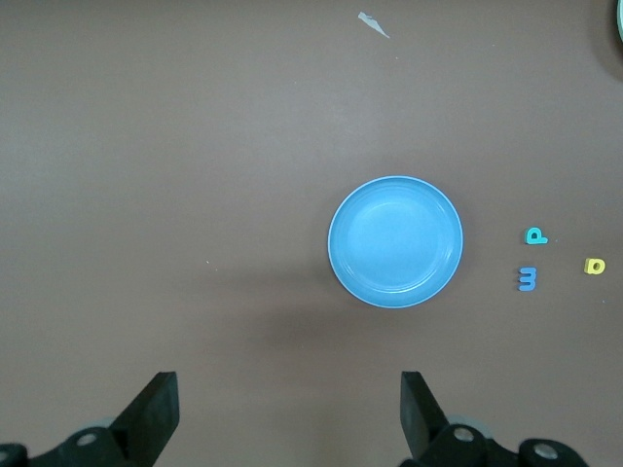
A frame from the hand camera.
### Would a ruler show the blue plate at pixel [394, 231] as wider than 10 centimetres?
yes

